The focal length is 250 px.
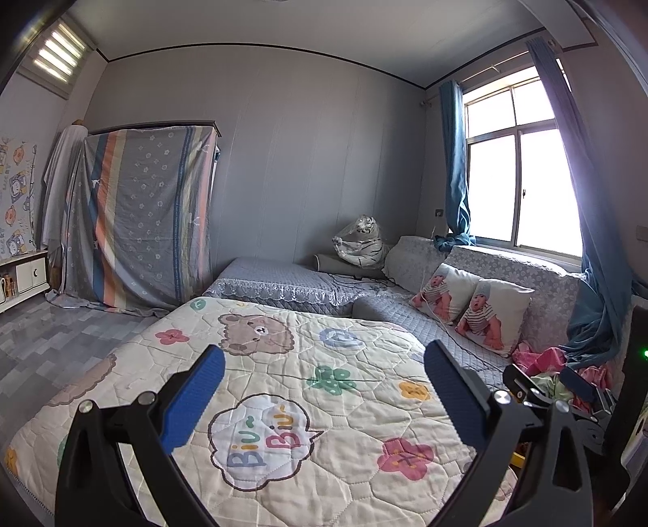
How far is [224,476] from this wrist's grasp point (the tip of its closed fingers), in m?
0.235

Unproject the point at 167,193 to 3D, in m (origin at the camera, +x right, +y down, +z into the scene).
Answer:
(-1.263, -0.658, 1.637)

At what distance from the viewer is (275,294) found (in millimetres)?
1551

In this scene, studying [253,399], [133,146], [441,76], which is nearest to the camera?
[253,399]

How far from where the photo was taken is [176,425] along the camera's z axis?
66 millimetres

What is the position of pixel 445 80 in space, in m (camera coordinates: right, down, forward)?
(1.436, -2.313, 1.993)

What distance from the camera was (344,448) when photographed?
0.279m

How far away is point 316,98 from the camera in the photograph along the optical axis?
2.199m

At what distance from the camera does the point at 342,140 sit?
237.1 centimetres

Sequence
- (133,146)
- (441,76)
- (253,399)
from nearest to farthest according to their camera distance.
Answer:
(253,399)
(133,146)
(441,76)

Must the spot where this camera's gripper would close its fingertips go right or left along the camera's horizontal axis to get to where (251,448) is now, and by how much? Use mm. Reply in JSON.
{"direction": "left", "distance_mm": 93}

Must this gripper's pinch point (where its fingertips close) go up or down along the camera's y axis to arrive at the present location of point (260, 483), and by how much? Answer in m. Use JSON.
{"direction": "down", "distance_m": 0.199}

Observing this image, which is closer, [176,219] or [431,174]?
[176,219]

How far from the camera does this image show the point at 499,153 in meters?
1.646

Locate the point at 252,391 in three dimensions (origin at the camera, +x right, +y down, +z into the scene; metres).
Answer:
(-0.122, 0.197, 0.381)

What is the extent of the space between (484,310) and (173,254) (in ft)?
7.165

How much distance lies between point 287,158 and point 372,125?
3.438 ft

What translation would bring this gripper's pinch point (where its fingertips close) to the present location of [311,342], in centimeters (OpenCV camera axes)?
(-3.2, 13.1, 47.2)

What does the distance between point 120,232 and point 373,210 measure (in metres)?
2.523

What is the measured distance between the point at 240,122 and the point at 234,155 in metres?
0.373

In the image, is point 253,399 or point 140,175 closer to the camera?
point 253,399

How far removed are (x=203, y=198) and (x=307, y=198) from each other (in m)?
1.053

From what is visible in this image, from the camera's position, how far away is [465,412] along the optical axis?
7.2cm

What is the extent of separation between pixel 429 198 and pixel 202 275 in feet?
8.018

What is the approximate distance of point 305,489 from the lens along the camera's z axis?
0.665ft

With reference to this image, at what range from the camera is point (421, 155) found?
2596 mm

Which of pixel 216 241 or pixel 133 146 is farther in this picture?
pixel 216 241
